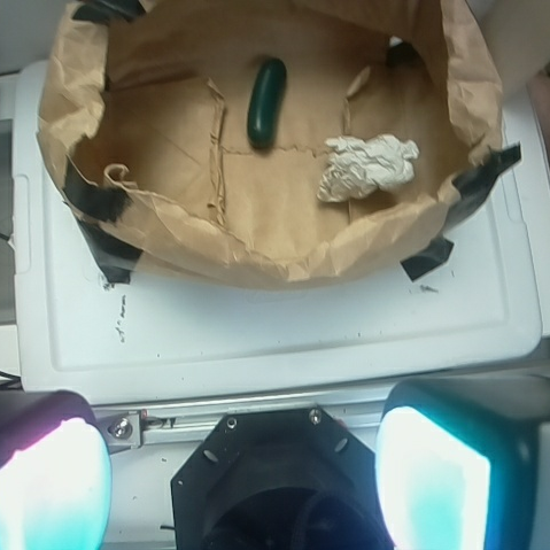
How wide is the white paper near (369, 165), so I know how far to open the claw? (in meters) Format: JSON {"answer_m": 0.034}
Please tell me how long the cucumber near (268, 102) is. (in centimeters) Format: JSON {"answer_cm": 7.3}
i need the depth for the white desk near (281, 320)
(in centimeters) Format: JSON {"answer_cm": 28.1}
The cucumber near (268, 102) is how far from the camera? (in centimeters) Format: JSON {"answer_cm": 28.5}
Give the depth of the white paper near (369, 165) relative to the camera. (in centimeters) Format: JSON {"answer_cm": 24.4}
